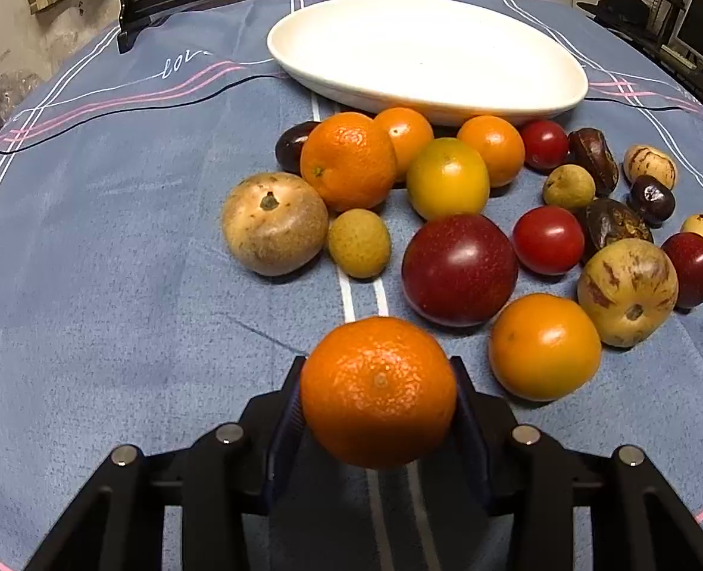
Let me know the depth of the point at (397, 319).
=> 104 millimeters.
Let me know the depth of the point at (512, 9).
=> 365 millimeters.
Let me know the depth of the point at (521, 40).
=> 266 millimeters.
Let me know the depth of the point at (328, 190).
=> 151 millimeters.
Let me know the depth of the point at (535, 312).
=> 105 millimeters.
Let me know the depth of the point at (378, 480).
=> 106 millimeters.
